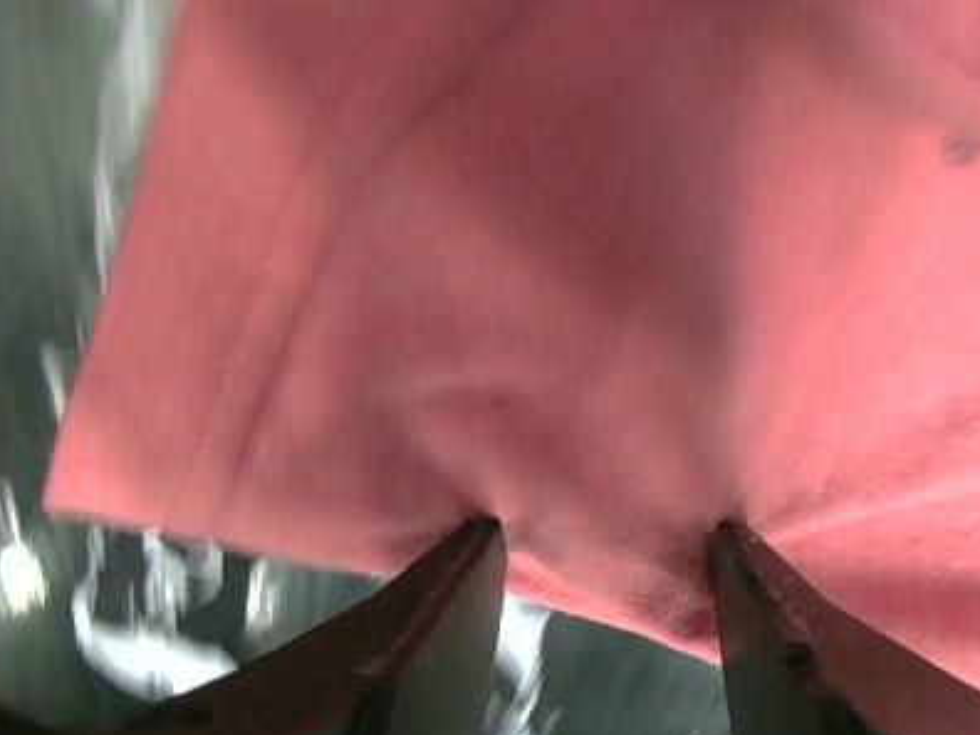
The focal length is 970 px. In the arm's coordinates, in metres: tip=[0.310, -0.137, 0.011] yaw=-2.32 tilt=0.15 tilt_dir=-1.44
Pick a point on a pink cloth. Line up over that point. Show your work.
Pink cloth: at (902, 196)
Where the gripper would land: (600, 547)
Gap right in the image ≈ 0.035 m
Gap up in the image ≈ 0.058 m
Image right, in the arm's axes = (cos(yaw), sin(yaw)) = (cos(-2.32), sin(-2.32)) = (-0.681, -0.732)
Image up, in the arm's axes = (-sin(yaw), cos(yaw)) = (0.732, -0.681)
Move = gap right × image right + gap up × image up = 0.035 × (-0.681, -0.732) + 0.058 × (0.732, -0.681) = (0.019, -0.065) m
Goal = tip + move = (0.310, -0.137) + (0.019, -0.065) = (0.329, -0.202) m
Distance to move = √(0.019² + (-0.065)²) = 0.068 m
Already lined up (within 0.02 m)? 0.068 ≥ 0.02, so no
